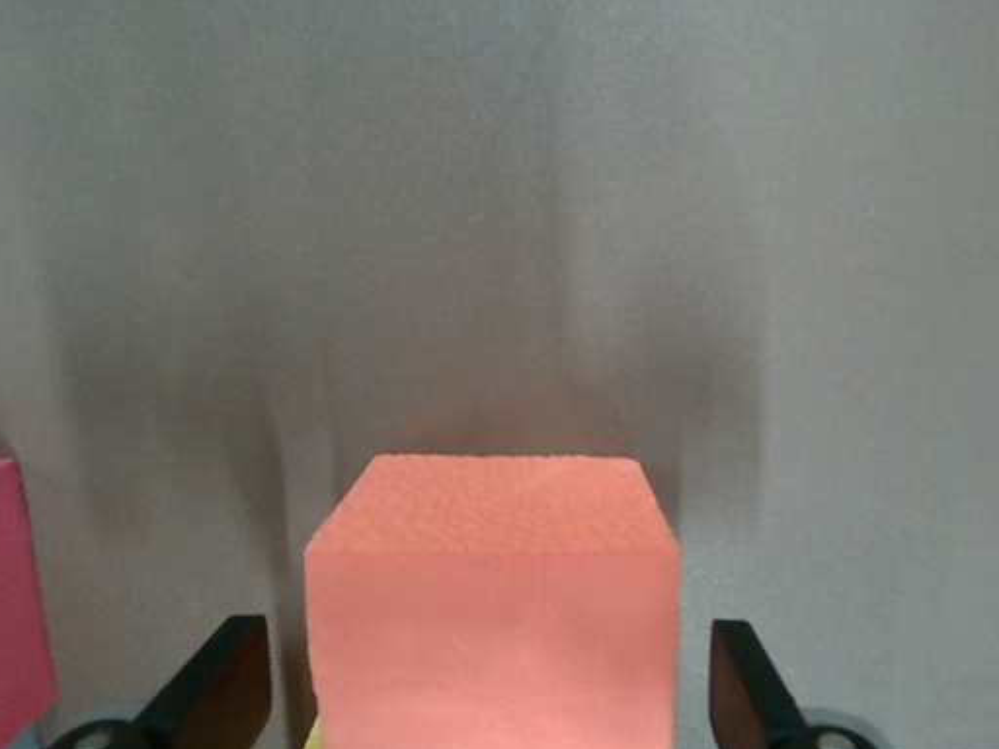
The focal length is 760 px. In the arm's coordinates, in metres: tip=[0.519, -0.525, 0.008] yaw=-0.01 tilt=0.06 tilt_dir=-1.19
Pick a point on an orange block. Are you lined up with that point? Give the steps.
Orange block: pixel (494, 593)
Going straight down, the gripper lands at: (489, 662)
Gap right in the image: about 0.004 m
Gap up in the image: about 0.037 m
Image right, in the arm's axes = (cos(yaw), sin(yaw)) = (cos(-0.01), sin(-0.01)) = (1.000, -0.010)
Image up, in the arm's axes = (-sin(yaw), cos(yaw)) = (0.010, 1.000)
Move = gap right * image right + gap up * image up = 0.004 * (1.000, -0.010) + 0.037 * (0.010, 1.000) = (0.004, 0.037) m
Target = tip + move = (0.519, -0.525) + (0.004, 0.037) = (0.523, -0.488) m
Distance to move = sqrt(0.004^2 + 0.037^2) = 0.037 m
Lined up (within 0.02 m)? 0.037 >= 0.02, so no
